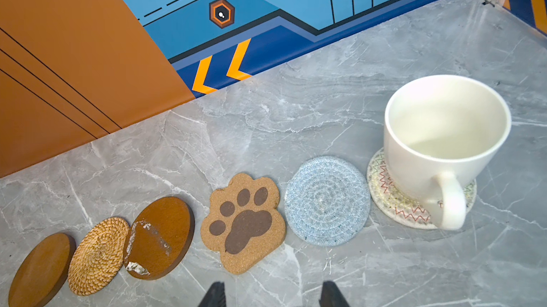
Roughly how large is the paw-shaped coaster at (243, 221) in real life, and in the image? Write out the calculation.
Real size ≈ 11.2 cm
Edge pixels: (208, 248), (279, 193)
Apparent size = sqrt((279 - 208)^2 + (248 - 193)^2) = 90 px
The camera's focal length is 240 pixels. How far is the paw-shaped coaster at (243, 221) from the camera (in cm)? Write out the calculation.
Depth = focal length * real size / apparent size = 240 * 11.2 / 90 = 29.9 cm
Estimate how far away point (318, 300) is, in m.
0.244
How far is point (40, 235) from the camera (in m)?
0.437
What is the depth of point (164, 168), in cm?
42.3
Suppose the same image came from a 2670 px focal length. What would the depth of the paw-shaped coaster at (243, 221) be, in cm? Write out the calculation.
Depth = focal length * real size / apparent size = 2670 * 11.2 / 90 = 332.3 cm
